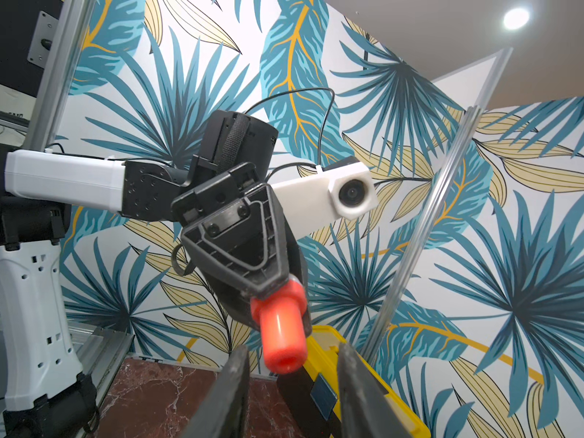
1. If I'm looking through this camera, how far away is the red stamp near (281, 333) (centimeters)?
about 9.9 cm
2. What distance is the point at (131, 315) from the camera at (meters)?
about 0.659 m
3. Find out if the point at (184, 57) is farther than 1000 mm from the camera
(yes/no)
no
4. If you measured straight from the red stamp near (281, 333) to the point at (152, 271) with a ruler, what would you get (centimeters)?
about 66.0 cm
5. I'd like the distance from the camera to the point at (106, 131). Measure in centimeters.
about 55.0 cm
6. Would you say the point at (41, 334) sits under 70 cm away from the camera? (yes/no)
yes
